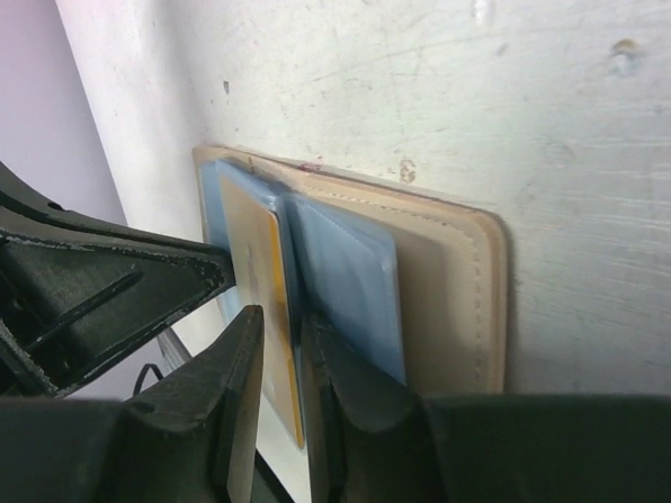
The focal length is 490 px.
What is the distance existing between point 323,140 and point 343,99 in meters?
0.015

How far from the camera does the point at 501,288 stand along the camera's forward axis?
0.083 metres

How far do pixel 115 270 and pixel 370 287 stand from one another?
4.60 inches

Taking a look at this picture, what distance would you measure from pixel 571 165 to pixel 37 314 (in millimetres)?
187

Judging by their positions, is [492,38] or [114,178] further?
[114,178]

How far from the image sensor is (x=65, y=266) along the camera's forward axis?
0.579 feet

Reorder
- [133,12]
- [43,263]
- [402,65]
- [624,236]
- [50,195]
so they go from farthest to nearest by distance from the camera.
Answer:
[50,195]
[133,12]
[43,263]
[402,65]
[624,236]

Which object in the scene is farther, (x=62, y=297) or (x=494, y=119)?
(x=62, y=297)

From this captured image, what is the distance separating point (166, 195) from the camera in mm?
332

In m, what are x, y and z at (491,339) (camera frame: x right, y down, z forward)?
(0.026, 0.015, 0.086)

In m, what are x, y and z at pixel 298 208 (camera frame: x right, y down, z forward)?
(-0.010, -0.012, 0.132)

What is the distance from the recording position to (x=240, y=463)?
0.295 ft

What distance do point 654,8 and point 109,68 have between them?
40.7cm

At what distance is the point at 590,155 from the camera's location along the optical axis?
0.063 m

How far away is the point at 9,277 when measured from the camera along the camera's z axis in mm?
173

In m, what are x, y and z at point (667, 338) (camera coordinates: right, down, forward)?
(0.040, 0.010, 0.062)

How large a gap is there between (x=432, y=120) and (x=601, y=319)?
4.0 cm

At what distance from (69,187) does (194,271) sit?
0.566 meters

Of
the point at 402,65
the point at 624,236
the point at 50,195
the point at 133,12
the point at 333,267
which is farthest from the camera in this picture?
the point at 50,195

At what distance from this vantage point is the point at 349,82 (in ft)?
0.335

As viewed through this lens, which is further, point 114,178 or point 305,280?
point 114,178

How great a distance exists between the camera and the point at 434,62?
80 millimetres

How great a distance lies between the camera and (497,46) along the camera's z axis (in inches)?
2.73
